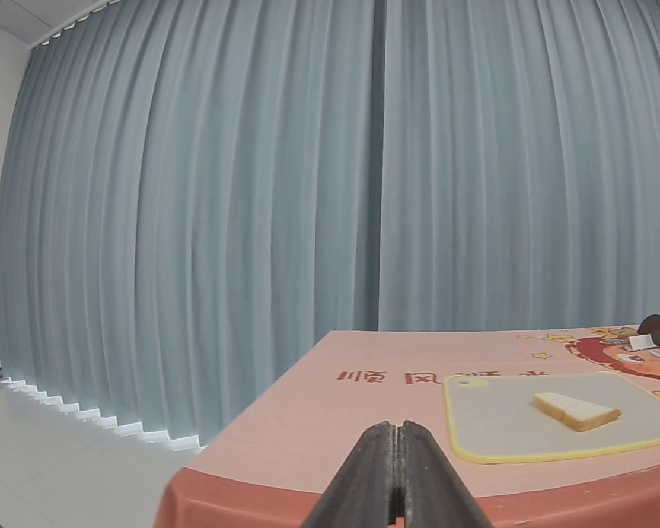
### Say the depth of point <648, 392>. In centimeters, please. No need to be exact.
23 centimeters, roughly.

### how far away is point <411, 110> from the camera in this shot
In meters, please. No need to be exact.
Somewhere near 1.24 meters.

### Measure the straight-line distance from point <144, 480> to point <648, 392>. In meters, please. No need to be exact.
Roughly 1.72 meters in a straight line.

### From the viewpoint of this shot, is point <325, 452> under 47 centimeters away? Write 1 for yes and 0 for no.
1

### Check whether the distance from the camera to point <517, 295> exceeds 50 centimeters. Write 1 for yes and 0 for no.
1

